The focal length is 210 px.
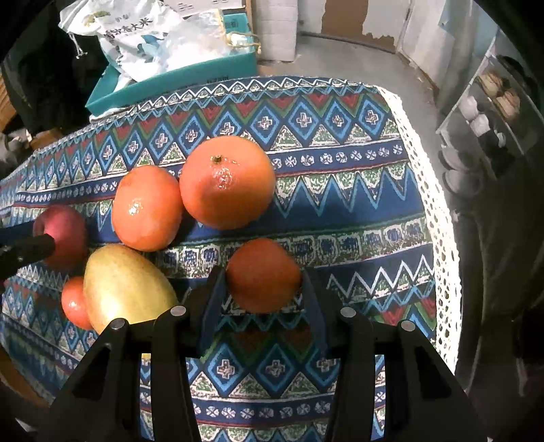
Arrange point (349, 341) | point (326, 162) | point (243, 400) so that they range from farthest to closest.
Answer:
point (326, 162) → point (243, 400) → point (349, 341)

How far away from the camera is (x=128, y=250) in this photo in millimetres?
118

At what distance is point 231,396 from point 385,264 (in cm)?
15.2

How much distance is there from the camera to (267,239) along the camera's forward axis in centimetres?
12.8

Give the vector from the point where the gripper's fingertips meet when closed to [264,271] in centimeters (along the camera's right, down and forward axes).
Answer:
(0.0, -0.9, -1.7)

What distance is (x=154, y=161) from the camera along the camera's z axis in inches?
7.29

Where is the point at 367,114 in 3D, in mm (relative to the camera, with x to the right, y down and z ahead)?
(103, -104, 171)

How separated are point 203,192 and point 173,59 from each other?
0.355m

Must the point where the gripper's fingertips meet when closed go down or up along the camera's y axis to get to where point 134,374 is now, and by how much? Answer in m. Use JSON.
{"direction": "down", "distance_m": 0.019}

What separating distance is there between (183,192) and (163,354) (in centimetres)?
10.0

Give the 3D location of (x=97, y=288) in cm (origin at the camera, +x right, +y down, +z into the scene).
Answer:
(-10.3, 4.3, 9.6)

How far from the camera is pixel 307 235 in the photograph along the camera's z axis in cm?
15.6

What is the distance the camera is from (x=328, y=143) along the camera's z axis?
175mm

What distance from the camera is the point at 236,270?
116 mm

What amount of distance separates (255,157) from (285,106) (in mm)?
94

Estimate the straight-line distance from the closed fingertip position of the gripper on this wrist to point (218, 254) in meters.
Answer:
0.047

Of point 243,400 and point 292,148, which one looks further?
point 292,148

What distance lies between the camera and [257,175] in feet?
0.412

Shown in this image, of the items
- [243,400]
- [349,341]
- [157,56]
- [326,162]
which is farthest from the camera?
[157,56]

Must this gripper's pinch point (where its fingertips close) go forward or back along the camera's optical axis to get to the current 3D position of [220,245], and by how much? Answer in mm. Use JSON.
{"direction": "forward", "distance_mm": 31}

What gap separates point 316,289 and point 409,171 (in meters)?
0.136

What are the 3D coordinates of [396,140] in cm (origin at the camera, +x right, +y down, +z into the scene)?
(12.5, -7.4, 15.7)

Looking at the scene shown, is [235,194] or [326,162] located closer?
[235,194]

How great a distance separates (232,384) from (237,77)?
1.358ft

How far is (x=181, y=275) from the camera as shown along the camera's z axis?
0.155m

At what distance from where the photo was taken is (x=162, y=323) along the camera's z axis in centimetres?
6.7

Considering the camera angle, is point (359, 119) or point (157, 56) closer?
point (359, 119)
